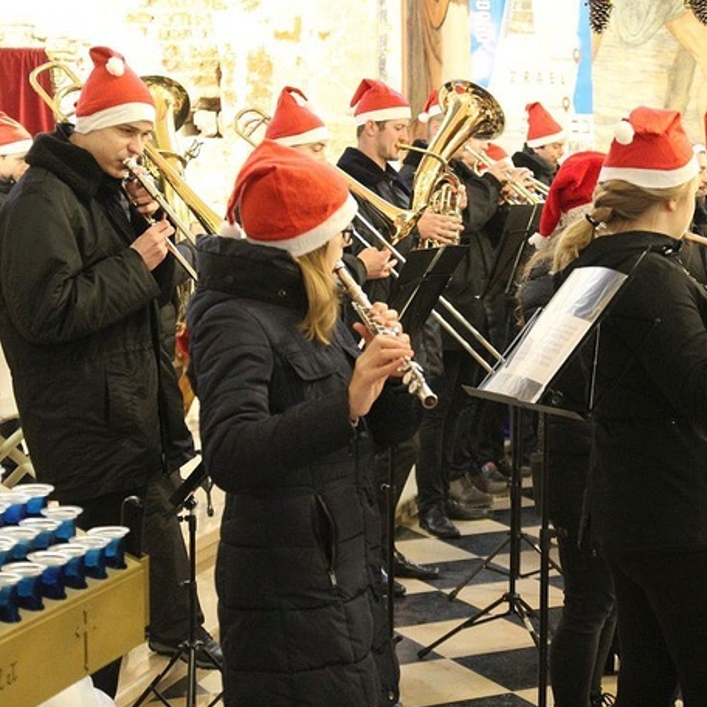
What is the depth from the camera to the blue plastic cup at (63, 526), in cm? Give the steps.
Edge pixels: (61, 505), (61, 542)
Physical size across the view ≈ 7.6 cm
Apparent size = 542 − 505 = 37 px
Focal length ≈ 1330 px
Distance from the camera = focal length × physical size ÷ apparent size = 1330 × 7.6 ÷ 37 = 273.2 cm
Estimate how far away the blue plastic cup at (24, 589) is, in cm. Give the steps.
Edge pixels: (17, 562), (40, 609)
Physical size across the view ≈ 9.7 cm
Apparent size = √((40 − 17)² + (609 − 562)²) = 52 px
Distance from the camera = focal length × physical size ÷ apparent size = 1330 × 9.7 ÷ 52 = 248.1 cm
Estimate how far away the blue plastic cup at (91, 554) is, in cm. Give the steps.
Edge pixels: (82, 535), (104, 578)
Physical size across the view ≈ 9.7 cm
Apparent size = √((104 − 82)² + (578 − 535)²) = 48 px
Distance from the camera = focal length × physical size ÷ apparent size = 1330 × 9.7 ÷ 48 = 268.8 cm
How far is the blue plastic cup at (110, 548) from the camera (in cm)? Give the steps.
Edge pixels: (114, 526), (114, 569)
Physical size across the view ≈ 8.9 cm
Apparent size = 569 − 526 = 43 px
Distance from the camera = focal length × physical size ÷ apparent size = 1330 × 8.9 ÷ 43 = 275.3 cm
